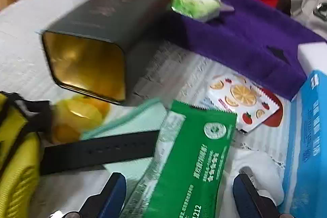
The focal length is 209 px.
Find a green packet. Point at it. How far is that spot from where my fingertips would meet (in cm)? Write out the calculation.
Where the fingertips would meet: pixel (181, 180), depth ~ 12.9 cm
Green packet: pixel (182, 183), depth ~ 11.7 cm
Forward = object depth - fingertip depth = 11.7 - 12.9 = -1.2 cm
Right of the fingertips ~ 0.1 cm
Down from the fingertips ~ -0.1 cm
Distance = sqrt(forward**2 + right**2 + down**2) = sqrt((-1.2)**2 + 0.1**2 + (-0.1)**2) = 1.2 cm
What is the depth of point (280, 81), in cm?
20.6
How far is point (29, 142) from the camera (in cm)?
10.9
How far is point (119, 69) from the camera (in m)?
0.140
